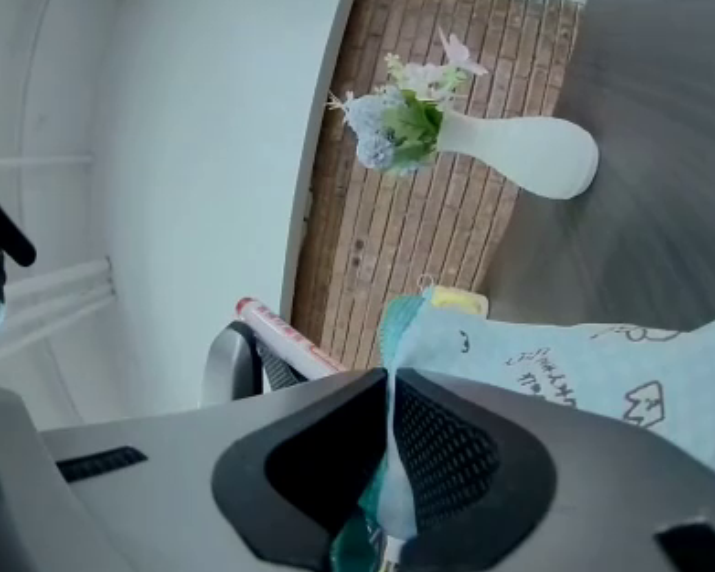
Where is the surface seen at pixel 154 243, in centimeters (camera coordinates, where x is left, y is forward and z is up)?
(102.6, 124.8, 17.2)

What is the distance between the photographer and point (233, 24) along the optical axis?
757 mm

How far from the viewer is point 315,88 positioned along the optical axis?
2.465ft

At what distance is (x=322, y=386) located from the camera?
4.00 inches

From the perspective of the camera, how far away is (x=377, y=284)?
105.3 cm

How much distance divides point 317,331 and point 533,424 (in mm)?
1199

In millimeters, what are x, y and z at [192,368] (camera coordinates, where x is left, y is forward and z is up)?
(906, 1455, -474)

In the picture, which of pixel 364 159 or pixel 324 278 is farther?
pixel 324 278

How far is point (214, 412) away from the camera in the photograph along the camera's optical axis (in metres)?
0.079

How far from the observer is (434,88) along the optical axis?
9.05 inches

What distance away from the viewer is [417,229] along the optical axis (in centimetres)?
92.6

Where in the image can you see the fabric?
(595, 373)

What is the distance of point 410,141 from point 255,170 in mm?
811

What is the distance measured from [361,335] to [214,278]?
667mm

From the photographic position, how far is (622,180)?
0.608ft

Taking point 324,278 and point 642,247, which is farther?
point 324,278

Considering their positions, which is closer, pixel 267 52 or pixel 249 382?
pixel 249 382

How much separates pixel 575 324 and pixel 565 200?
0.189 m
